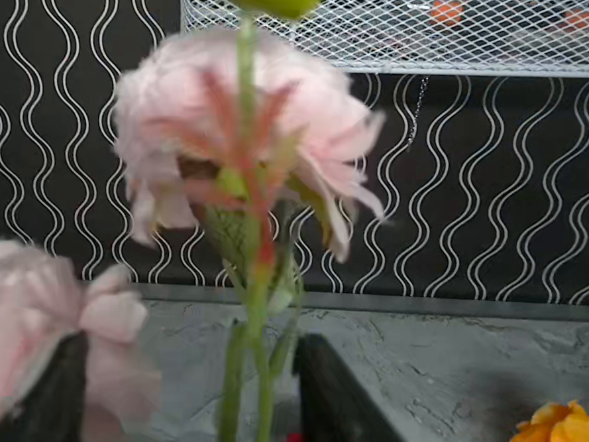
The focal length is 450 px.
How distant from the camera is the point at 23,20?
0.34 meters

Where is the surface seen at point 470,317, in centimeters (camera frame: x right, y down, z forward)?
(18.3, 9.0, 58.0)

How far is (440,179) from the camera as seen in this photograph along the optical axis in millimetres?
505

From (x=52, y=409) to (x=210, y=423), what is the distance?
0.37 m

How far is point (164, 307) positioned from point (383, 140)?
0.29 meters

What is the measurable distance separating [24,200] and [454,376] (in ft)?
1.54

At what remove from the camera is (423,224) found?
0.54 meters

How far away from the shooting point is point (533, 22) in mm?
272

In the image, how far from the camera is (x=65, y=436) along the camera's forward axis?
0.271ft

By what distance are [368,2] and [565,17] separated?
10.9 centimetres

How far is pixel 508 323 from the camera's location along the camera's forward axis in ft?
1.84

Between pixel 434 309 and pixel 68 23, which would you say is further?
pixel 434 309

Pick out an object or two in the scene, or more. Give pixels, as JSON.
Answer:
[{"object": "pink flower sprig", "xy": [242, 126]}]

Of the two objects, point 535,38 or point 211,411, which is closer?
point 535,38

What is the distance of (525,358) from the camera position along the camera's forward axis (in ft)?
1.75

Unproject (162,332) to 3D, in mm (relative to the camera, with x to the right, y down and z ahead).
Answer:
(-142, 107, 478)

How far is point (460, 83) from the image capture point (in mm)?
445

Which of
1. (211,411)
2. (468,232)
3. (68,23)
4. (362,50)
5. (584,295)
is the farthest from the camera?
(584,295)
